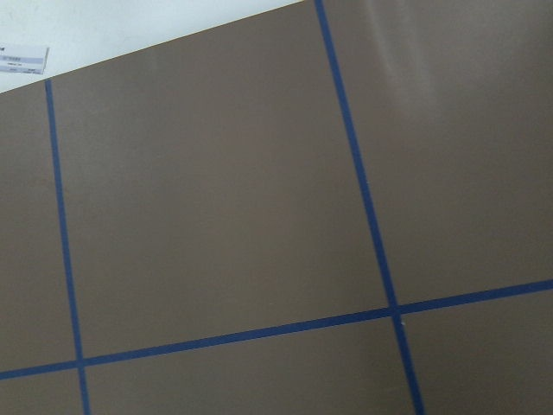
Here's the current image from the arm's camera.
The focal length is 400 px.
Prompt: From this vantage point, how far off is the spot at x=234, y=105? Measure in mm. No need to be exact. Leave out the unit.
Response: 521

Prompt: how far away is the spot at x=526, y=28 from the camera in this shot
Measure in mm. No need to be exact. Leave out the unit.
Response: 459

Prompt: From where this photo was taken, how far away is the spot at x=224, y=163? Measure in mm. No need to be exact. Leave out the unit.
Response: 514

